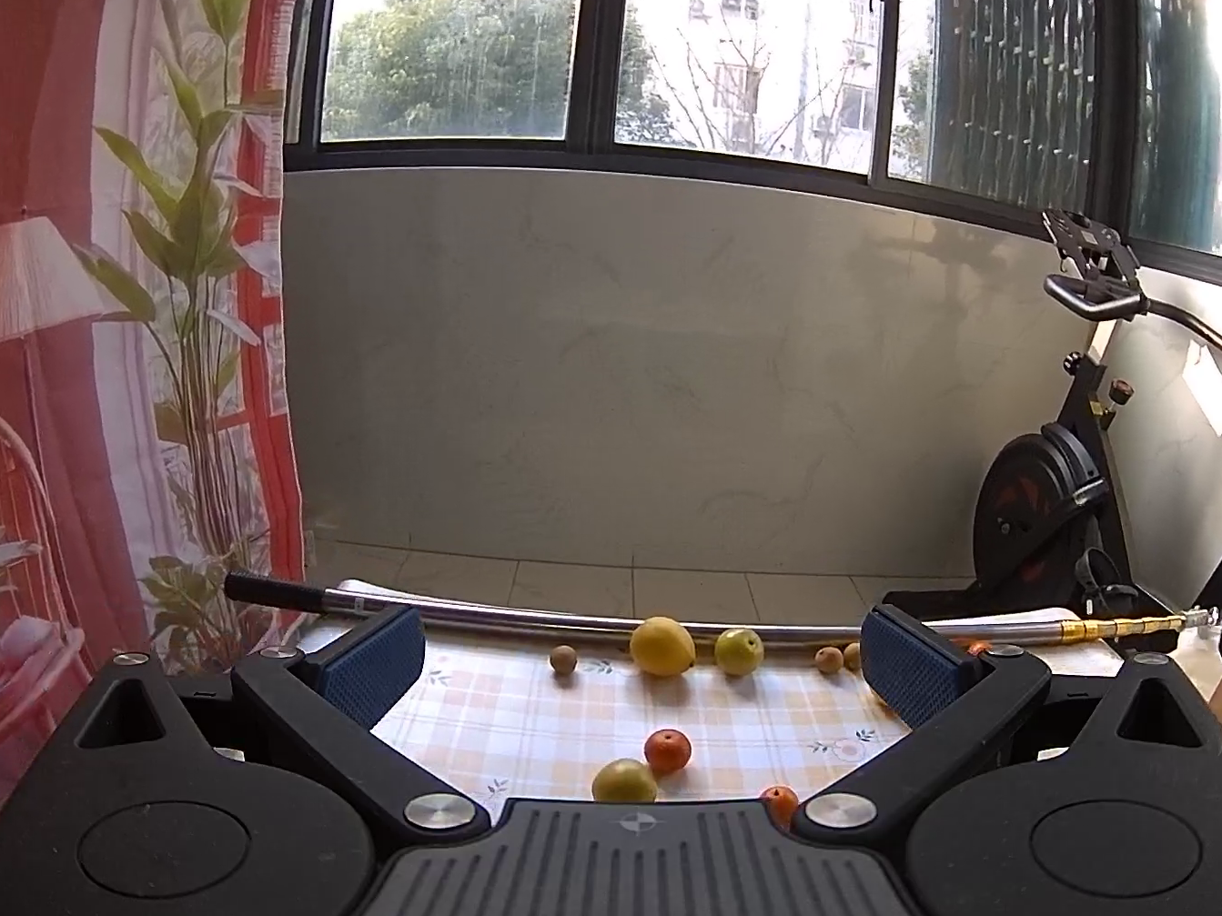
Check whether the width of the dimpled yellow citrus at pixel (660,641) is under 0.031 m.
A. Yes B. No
B. No

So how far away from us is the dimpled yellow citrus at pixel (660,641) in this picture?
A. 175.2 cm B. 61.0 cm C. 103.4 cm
B. 61.0 cm

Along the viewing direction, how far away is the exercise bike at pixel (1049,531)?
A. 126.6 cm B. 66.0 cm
A. 126.6 cm

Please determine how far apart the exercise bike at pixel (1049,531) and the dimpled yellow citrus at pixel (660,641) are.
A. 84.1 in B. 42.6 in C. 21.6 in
B. 42.6 in

